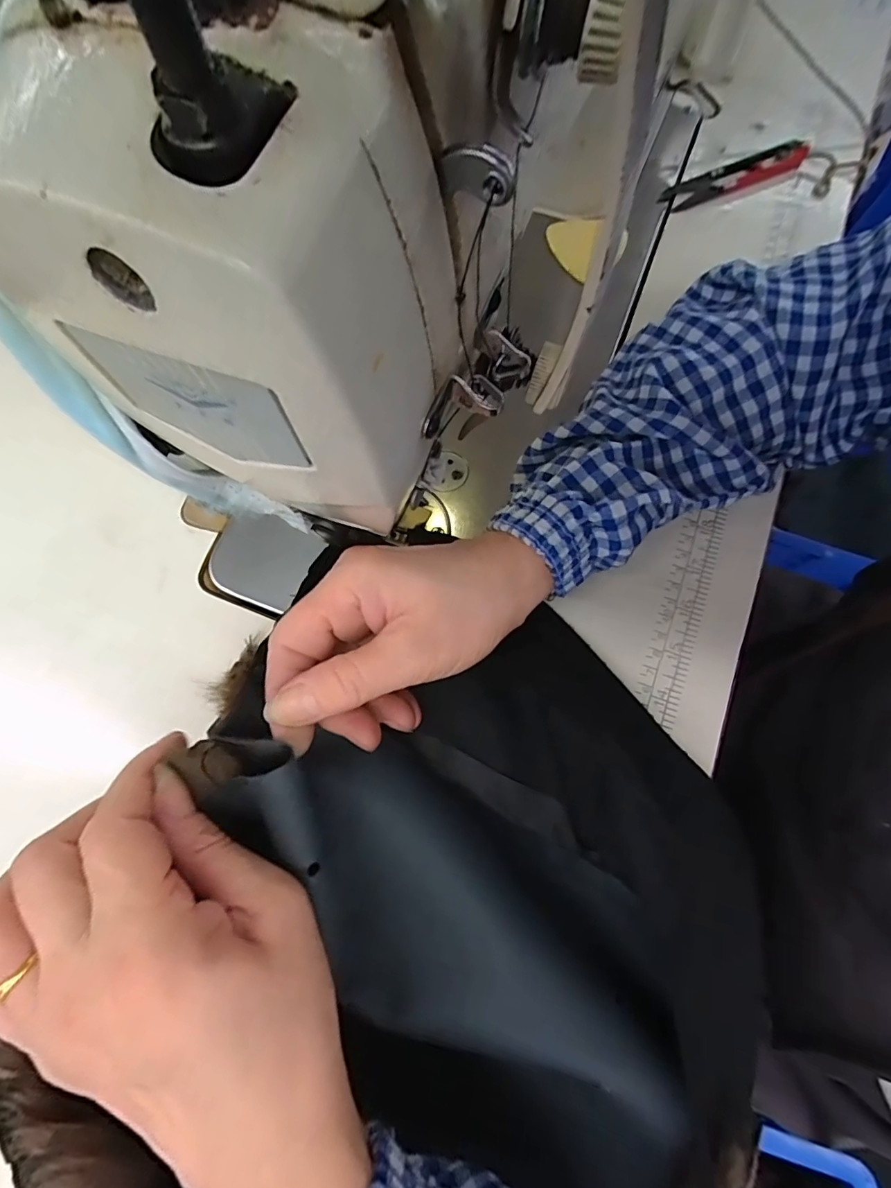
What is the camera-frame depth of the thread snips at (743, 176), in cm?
36.3
